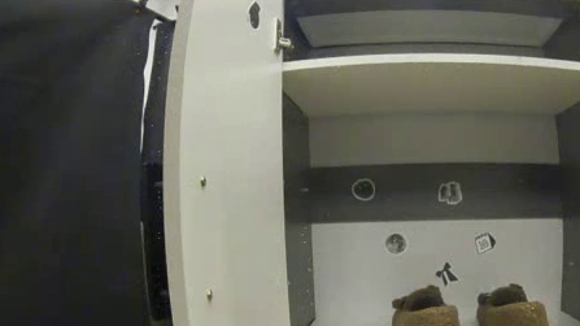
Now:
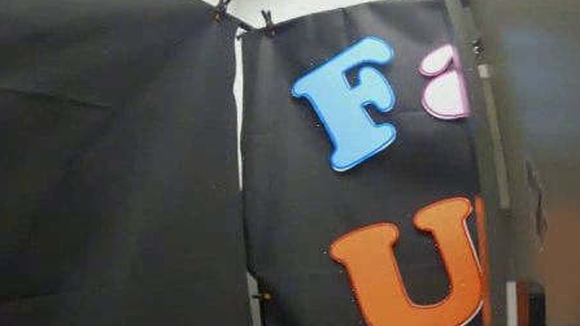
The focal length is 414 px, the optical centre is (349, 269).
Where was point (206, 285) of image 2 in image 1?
[105, 231]
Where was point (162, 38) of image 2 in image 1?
[93, 30]
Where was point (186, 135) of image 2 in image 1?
[99, 109]
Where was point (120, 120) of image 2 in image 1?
[49, 96]
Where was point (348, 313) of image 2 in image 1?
hidden
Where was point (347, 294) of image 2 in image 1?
hidden
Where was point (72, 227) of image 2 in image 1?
[7, 179]
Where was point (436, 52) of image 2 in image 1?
hidden
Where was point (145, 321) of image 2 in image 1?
[56, 256]
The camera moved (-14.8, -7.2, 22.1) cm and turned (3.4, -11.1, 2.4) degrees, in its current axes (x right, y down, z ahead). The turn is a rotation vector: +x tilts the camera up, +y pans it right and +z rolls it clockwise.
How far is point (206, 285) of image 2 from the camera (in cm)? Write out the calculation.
In image 1: (105, 231)
Lens distortion: too large to triangulate
Estimated depth ≈ 89.7 cm
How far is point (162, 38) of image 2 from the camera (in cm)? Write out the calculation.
In image 1: (93, 30)
Lens distortion: too large to triangulate
Estimated depth ≈ 74.6 cm
